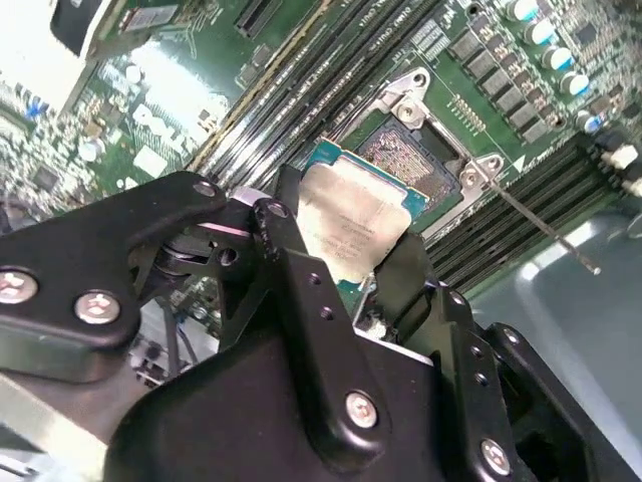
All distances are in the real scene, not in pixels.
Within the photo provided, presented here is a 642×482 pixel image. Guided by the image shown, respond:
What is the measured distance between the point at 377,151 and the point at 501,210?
0.07 metres

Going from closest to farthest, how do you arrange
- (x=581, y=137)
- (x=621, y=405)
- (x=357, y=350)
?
1. (x=357, y=350)
2. (x=621, y=405)
3. (x=581, y=137)

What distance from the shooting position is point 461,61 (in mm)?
168

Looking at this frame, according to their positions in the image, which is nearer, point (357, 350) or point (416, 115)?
point (357, 350)

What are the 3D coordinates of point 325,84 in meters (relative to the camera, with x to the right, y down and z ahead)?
(0.003, -0.067, 0.173)

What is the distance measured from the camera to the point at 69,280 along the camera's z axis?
0.06 meters

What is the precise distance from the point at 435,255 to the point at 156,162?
0.507 ft

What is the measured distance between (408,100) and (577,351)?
5.26 inches

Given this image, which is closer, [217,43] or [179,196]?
[179,196]

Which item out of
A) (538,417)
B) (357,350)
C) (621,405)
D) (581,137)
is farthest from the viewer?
(581,137)

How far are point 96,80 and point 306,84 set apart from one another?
0.09 meters

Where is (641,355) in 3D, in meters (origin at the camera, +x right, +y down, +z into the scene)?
(0.127, 0.046, 0.155)

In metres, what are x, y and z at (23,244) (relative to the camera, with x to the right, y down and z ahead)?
(-0.049, 0.001, 0.065)

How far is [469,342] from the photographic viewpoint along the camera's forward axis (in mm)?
99

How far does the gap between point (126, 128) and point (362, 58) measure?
0.374 feet

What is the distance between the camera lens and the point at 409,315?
0.427 feet

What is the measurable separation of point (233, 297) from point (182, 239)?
0.069 ft

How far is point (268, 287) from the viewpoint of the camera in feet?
0.30

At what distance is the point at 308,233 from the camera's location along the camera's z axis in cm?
15.2

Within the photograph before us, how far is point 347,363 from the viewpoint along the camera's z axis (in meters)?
0.07

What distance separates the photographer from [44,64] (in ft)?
0.55

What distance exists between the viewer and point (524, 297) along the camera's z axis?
213mm
